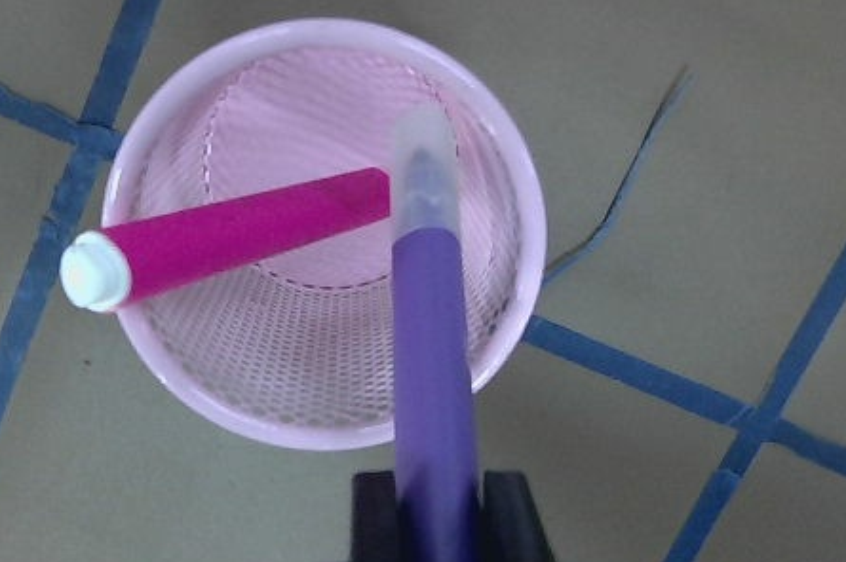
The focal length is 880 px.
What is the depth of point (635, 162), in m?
0.274
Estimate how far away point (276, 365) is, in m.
0.217
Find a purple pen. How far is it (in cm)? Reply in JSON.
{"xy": [434, 416], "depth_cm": 15.8}
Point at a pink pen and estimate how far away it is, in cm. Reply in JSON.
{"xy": [134, 261], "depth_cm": 16.2}
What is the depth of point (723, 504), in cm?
30.3
